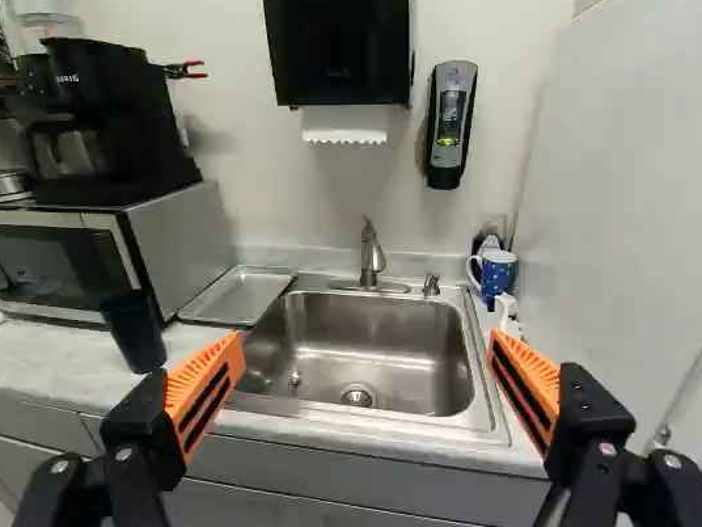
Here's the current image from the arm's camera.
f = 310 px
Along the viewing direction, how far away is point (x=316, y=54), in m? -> 0.630 m
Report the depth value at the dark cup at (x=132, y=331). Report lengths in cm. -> 62.0 cm
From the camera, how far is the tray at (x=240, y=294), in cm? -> 97.2 cm
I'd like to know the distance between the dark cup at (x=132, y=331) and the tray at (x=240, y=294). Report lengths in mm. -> 364 mm
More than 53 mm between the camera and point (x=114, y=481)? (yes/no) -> yes
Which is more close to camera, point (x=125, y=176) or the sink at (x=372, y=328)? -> point (x=125, y=176)
